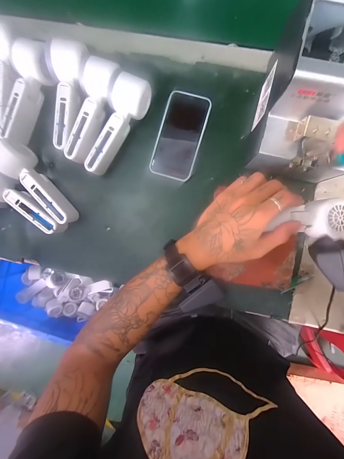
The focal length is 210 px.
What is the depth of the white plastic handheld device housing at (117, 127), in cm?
34.0
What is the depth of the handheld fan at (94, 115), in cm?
35.2
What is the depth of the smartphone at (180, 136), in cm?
36.0
